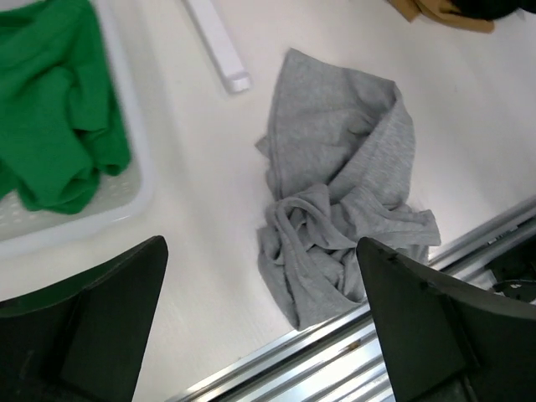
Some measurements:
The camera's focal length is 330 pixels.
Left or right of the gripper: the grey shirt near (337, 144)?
Right.
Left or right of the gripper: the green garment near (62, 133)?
Left.
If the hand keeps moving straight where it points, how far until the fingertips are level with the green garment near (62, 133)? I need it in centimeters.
17.5 centimeters.
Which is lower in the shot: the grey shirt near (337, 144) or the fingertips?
The fingertips.
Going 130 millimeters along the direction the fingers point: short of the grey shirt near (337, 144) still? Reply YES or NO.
YES.
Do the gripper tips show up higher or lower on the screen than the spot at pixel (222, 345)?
Higher.
